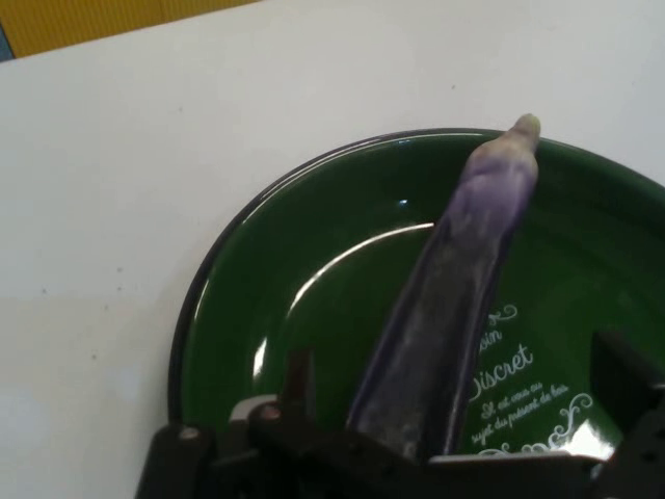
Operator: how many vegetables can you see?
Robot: there's just one vegetable in view.
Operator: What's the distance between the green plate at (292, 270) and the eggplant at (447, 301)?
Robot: 0.071 m
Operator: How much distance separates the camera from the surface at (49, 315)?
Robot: 0.253 m
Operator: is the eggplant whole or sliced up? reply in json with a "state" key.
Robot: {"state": "whole"}
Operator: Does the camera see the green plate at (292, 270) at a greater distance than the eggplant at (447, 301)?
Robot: yes
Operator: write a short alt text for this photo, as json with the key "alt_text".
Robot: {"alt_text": "a purple eggplant resting on a glossy green plate on a white table, with dark gripper parts in the foreground"}
